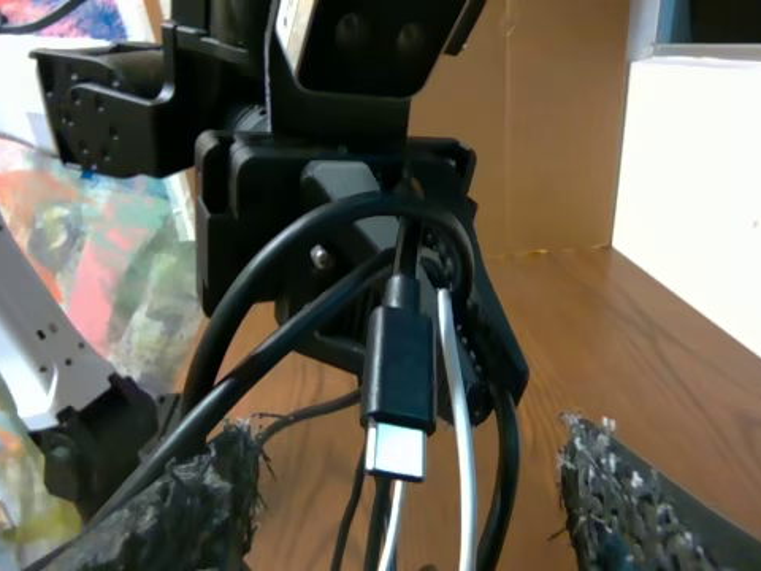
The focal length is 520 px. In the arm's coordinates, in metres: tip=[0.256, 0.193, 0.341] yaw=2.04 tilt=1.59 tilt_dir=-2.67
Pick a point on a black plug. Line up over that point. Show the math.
Black plug: at (398, 373)
Going straight down, the gripper lands at: (395, 474)
Gap right in the picture ≈ 0.001 m
Gap up in the picture ≈ 0.017 m
Picture right, in the arm's axes = (cos(yaw), sin(yaw)) = (cos(2.04), sin(2.04)) = (-0.452, 0.892)
Picture up, in the arm's axes = (-sin(yaw), cos(yaw)) = (-0.892, -0.452)
Move = gap right · picture right + gap up · picture up = 0.001 · (-0.452, 0.892) + 0.017 · (-0.892, -0.452) = (-0.016, -0.007) m
Goal = tip + move = (0.256, 0.193) + (-0.016, -0.007) = (0.240, 0.186) m
Distance to move = √((-0.016)² + (-0.007)²) = 0.017 m
Lined up to begin with (within 0.02 m)? 0.017 < 0.02, so yes
